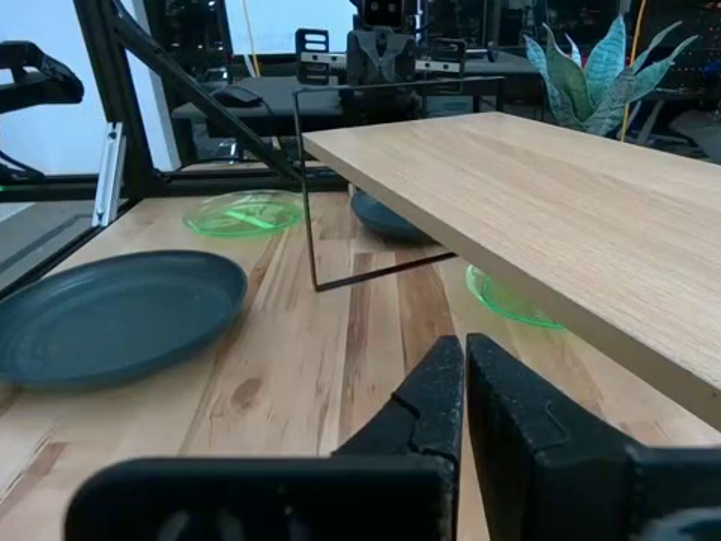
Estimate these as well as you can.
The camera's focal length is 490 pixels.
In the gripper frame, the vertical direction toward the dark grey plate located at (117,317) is down.
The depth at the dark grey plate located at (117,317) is 412 mm.
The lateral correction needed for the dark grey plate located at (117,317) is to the left.
